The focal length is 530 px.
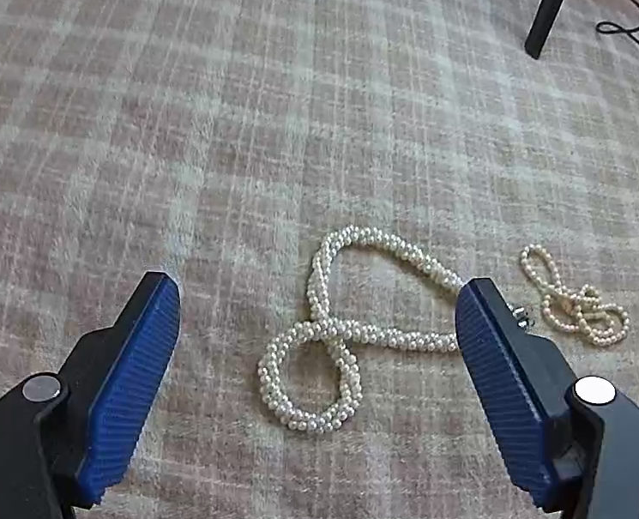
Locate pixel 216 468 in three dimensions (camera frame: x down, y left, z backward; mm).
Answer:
(87, 41, -203)

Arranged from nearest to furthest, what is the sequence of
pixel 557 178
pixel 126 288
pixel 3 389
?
pixel 3 389, pixel 126 288, pixel 557 178

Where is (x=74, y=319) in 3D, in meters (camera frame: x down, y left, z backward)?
(0.029, 0.103, -0.208)

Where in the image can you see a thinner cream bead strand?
(574, 305)

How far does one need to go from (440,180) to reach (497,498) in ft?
0.571

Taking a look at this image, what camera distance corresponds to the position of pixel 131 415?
0.290 feet

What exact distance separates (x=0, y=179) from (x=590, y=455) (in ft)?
0.816

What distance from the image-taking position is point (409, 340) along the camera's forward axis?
0.246m

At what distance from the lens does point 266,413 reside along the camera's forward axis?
21.7cm

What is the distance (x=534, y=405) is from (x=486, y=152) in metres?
0.255

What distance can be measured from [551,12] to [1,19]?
1.296 feet

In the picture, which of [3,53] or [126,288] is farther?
[3,53]

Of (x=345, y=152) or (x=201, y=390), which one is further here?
(x=345, y=152)

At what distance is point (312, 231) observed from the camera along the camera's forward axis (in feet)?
0.839

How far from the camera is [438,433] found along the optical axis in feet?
0.768

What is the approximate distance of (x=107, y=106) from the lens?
0.248 metres

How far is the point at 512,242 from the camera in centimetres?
28.7

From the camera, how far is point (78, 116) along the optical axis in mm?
241

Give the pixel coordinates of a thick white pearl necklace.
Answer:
[338,338]
